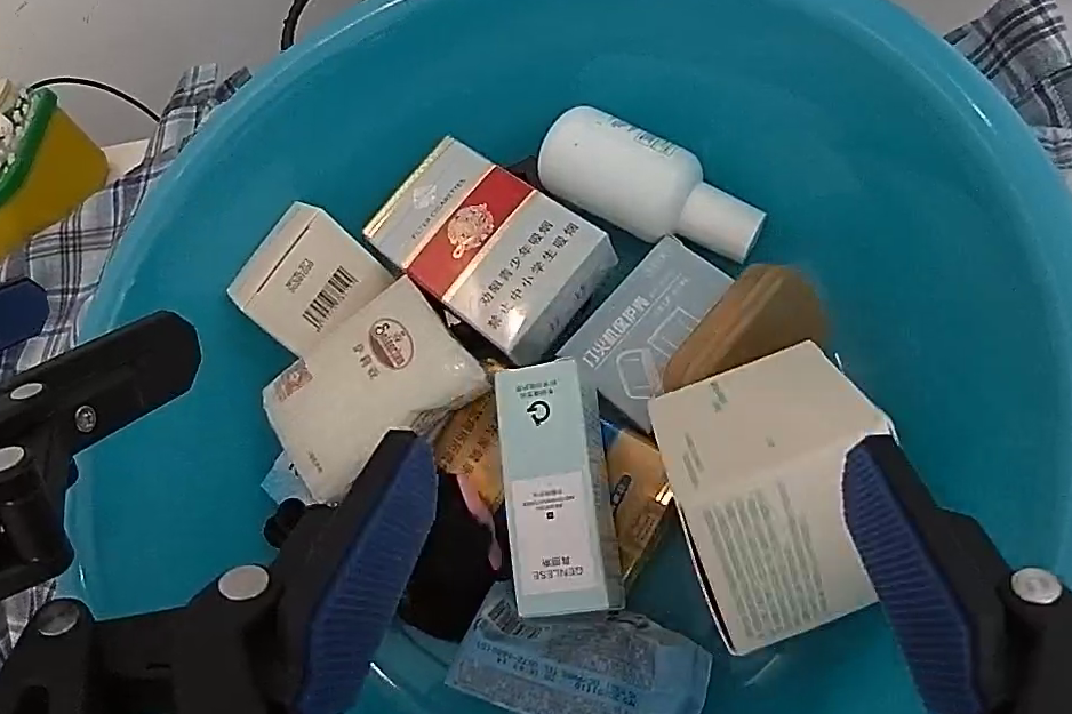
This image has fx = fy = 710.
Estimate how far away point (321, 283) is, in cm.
25.6
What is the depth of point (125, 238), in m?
0.24
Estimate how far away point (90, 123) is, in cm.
69.8
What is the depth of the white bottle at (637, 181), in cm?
27.5
